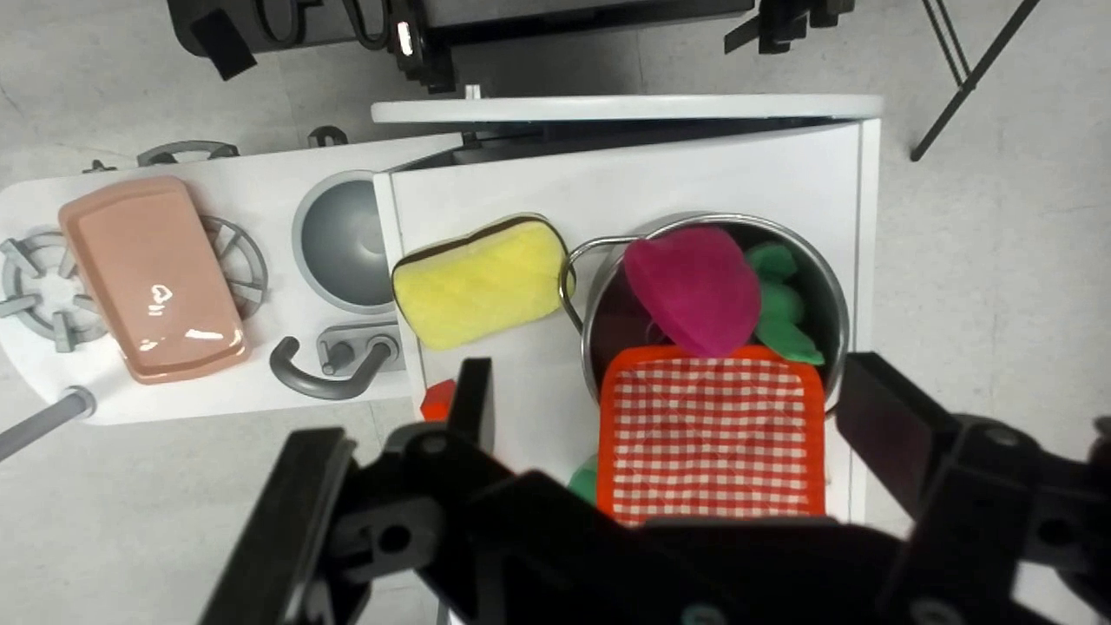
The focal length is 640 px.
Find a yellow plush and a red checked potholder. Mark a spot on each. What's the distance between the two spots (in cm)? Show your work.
Yellow plush: at (476, 283), depth: about 29.2 cm
Red checked potholder: at (712, 444), depth: about 29.5 cm
Offset across the image: about 13.2 cm
Depth offset = 29.5 - 29.2 = 0.3 cm
Distance = sqrt(offset across the image^2 + depth offset^2) = sqrt(13.2^2 + 0.3^2) = 13.2 cm
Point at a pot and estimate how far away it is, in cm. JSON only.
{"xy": [614, 326], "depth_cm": 31.0}
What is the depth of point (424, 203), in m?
0.33
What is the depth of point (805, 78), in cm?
105.8
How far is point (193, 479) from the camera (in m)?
1.33
